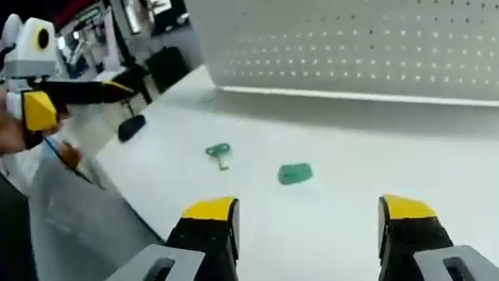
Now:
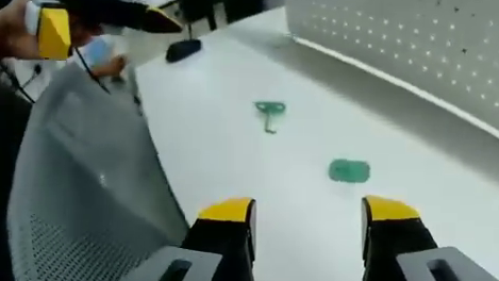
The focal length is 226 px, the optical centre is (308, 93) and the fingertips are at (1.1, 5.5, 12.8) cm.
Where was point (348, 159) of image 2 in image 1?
[292, 164]
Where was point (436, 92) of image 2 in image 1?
[362, 89]
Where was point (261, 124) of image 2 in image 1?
[215, 165]
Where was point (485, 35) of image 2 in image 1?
[385, 28]
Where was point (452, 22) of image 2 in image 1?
[353, 29]
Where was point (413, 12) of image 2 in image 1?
[318, 32]
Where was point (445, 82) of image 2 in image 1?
[366, 79]
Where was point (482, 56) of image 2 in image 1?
[389, 46]
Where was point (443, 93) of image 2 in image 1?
[368, 88]
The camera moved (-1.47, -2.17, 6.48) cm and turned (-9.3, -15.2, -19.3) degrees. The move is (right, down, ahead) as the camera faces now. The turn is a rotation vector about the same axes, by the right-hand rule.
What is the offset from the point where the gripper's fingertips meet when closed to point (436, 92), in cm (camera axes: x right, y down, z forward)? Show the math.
Same point in image 1: (362, 89)
Lens distortion: too large to triangulate
Estimated depth: about 31.1 cm
Right of the camera: about 19.9 cm
Down from the camera: about -0.3 cm
Offset = (right, down, depth) - fingertips = (19.9, -0.3, 31.1) - (1.1, 5.5, 12.8) = (18.8, -5.8, 18.3) cm
Would the fingertips close on that exact spot? no
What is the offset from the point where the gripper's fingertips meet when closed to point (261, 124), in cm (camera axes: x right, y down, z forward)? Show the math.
Same point in image 1: (215, 165)
Lens distortion: too large to triangulate
Estimated depth: about 30.4 cm
Right of the camera: about -6.5 cm
Down from the camera: about 4.1 cm
Offset = (right, down, depth) - fingertips = (-6.5, 4.1, 30.4) - (1.1, 5.5, 12.8) = (-7.6, -1.4, 17.6) cm
Would the fingertips close on that exact spot? no
